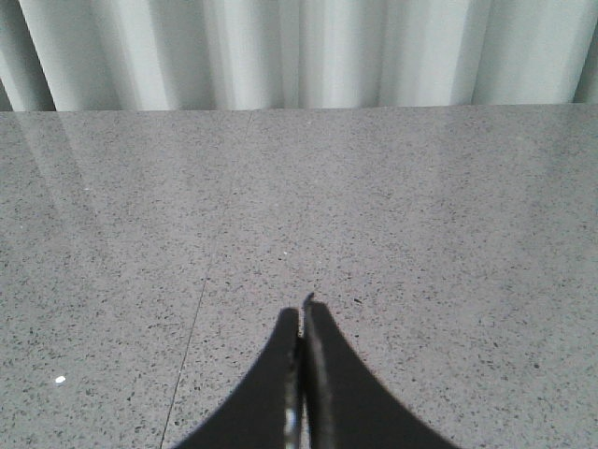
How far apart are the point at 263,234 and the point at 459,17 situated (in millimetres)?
383

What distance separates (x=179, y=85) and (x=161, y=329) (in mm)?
404

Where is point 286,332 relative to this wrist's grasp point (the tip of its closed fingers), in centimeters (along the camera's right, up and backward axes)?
(-0.5, 0.7, 1.9)

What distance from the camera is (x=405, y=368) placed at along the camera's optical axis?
1.014 feet

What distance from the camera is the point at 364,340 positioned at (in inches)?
12.91

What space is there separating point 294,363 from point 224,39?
592 millimetres

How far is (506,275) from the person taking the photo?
1.232 feet

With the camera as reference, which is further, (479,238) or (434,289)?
(479,238)

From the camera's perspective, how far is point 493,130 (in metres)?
0.58

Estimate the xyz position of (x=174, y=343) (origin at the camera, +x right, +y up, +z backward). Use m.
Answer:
(-0.087, -0.092, -0.329)

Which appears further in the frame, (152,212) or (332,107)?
(332,107)

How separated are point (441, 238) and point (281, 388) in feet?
1.19

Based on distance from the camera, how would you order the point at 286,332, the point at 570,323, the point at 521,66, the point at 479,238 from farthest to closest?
the point at 521,66, the point at 479,238, the point at 570,323, the point at 286,332

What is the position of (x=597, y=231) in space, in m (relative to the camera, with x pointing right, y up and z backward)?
(0.271, -0.016, -0.417)

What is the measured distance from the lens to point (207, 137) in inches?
22.93

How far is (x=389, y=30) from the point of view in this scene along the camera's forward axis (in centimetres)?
61.5

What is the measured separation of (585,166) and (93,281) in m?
0.51

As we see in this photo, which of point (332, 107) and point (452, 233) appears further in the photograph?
point (332, 107)

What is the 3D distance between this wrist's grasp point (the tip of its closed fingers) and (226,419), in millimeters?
50

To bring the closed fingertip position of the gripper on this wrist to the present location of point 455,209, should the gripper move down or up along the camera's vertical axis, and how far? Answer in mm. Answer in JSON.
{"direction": "up", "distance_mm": 36}

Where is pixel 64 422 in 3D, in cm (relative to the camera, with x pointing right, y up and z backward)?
(-14.2, -12.8, -28.5)

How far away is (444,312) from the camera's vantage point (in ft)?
1.13

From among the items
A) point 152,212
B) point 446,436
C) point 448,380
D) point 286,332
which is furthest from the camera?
point 152,212

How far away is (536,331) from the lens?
33.0 cm

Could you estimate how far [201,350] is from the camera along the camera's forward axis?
1.062 feet

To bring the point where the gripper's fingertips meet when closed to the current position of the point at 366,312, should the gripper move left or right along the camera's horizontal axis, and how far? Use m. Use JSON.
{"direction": "right", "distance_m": 0.050}

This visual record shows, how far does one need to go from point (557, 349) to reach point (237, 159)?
36.4 centimetres
